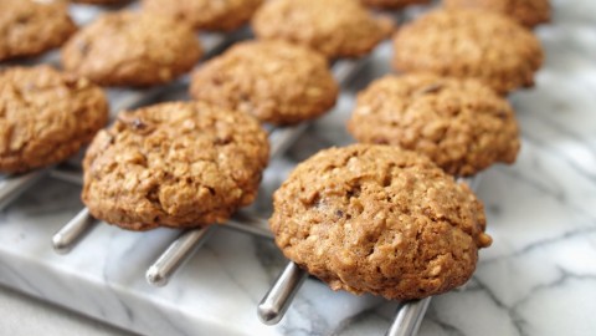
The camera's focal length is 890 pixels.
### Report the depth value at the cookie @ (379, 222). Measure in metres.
0.254 m.

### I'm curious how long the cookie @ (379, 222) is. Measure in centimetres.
6.3 cm.

